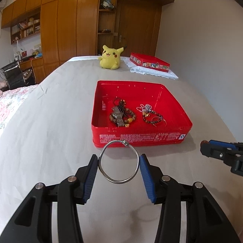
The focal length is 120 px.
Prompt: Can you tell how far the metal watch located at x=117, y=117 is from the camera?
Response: Somewhere near 32.4 cm.

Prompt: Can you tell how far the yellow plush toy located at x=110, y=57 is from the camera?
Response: Somewhere near 60.8 cm.

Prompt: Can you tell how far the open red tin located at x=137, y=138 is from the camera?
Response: Somewhere near 25.3 cm.

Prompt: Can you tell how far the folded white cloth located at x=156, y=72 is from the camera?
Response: Somewhere near 68.6 cm.

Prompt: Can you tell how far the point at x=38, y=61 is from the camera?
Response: Somewhere near 164.2 cm.

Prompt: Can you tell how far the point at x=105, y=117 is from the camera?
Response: Somewhere near 34.5 cm.

